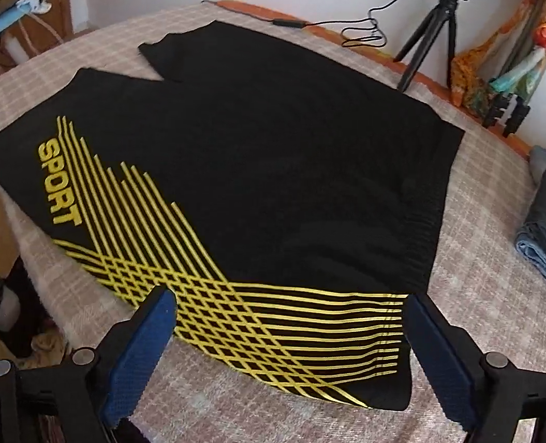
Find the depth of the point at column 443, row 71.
494 millimetres

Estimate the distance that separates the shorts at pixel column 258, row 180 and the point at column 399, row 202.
128 millimetres

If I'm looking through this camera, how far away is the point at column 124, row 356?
72 millimetres

